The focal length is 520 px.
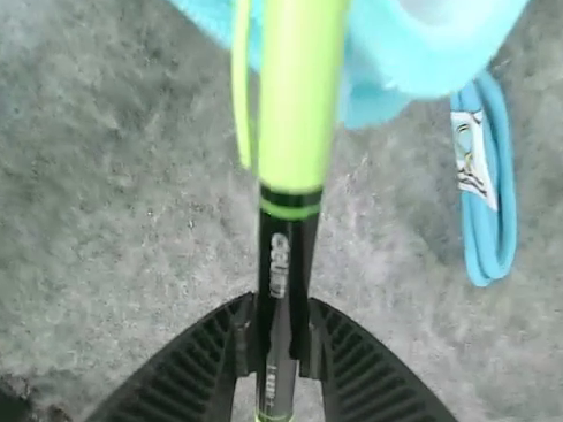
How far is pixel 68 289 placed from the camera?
0.23 m

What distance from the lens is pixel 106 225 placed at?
222 millimetres

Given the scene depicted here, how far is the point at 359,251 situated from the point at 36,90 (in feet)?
0.46

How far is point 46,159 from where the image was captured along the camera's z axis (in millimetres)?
212

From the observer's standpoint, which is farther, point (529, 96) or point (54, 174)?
point (54, 174)

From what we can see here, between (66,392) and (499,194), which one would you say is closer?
(499,194)

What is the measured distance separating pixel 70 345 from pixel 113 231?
0.07 metres

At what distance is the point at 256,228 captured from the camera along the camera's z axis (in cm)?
21.8

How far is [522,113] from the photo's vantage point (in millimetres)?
193

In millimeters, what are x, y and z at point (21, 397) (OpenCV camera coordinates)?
(-123, 89, 253)

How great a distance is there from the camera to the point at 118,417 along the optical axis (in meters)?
0.09

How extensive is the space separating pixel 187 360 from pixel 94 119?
13.0cm

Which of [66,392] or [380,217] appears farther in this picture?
[66,392]

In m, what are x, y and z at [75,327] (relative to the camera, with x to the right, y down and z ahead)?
(-0.094, 0.053, 0.243)

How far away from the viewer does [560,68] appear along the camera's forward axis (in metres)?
0.19

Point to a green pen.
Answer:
[302, 70]

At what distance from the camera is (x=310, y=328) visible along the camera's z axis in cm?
12.1

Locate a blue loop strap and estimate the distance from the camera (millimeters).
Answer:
(491,185), 202 millimeters

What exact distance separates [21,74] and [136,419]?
0.16 meters
